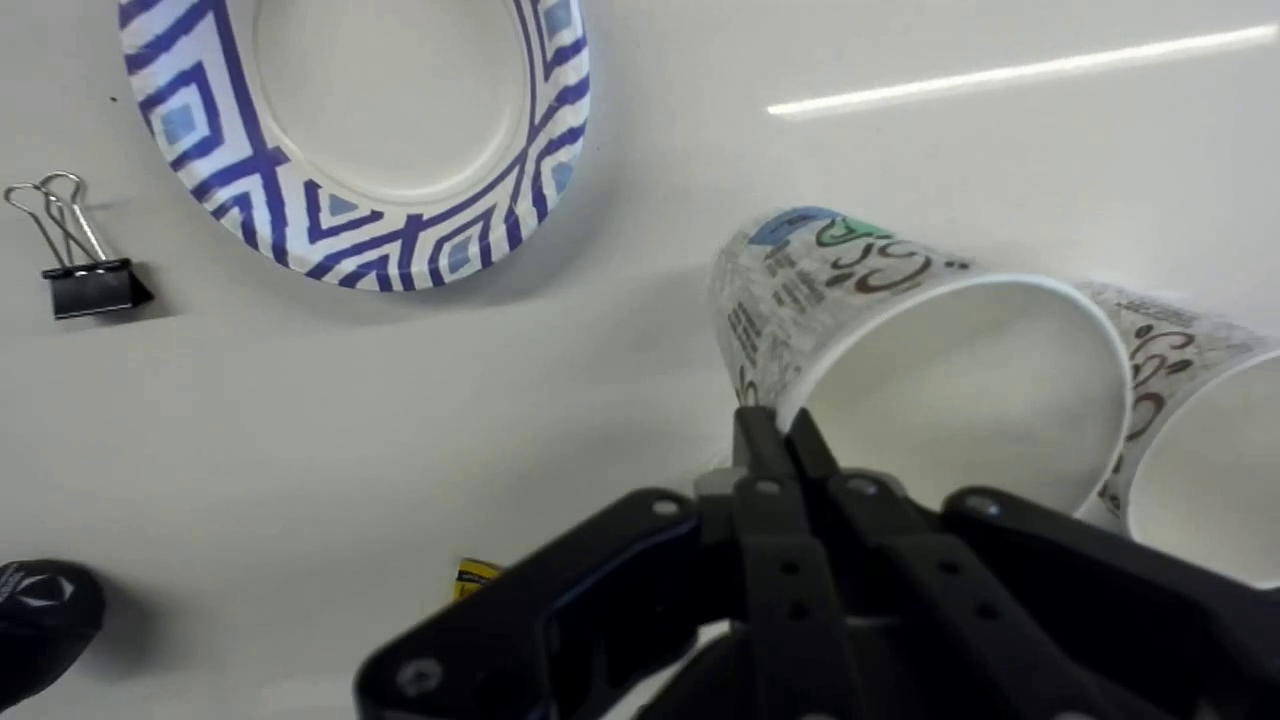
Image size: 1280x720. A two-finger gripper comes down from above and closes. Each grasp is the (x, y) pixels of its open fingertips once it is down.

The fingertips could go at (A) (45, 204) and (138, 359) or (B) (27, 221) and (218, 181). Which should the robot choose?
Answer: A

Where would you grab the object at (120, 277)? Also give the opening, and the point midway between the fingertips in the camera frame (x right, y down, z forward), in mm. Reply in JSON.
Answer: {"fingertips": [[82, 237], [124, 326]], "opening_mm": 39, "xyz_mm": [-222, -34, 301]}

